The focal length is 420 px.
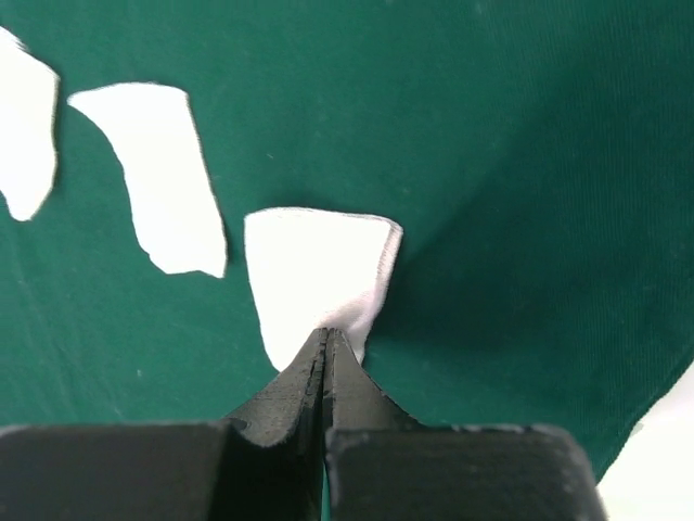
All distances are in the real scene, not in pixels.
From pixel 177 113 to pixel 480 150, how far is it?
0.095m

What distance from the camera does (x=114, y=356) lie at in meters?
0.239

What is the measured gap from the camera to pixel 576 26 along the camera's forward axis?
86 mm

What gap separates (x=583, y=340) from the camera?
114 millimetres

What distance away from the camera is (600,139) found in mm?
93

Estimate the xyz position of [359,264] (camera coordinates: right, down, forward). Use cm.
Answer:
(0.2, 0.0, 13.2)

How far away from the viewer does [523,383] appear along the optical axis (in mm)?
129

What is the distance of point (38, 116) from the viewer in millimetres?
168

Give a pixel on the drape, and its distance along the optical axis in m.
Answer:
[519, 153], 0.101 m

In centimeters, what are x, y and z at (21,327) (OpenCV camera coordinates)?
(-22.2, 4.2, 27.9)

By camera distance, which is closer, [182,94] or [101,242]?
[182,94]

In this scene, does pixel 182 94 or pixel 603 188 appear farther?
pixel 182 94

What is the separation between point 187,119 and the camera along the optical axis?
5.28 inches

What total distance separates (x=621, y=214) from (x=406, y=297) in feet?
0.206

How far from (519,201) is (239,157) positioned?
8.7 cm

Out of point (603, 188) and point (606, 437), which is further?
point (606, 437)

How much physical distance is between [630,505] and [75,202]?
0.248 m

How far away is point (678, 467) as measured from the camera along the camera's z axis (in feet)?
0.408
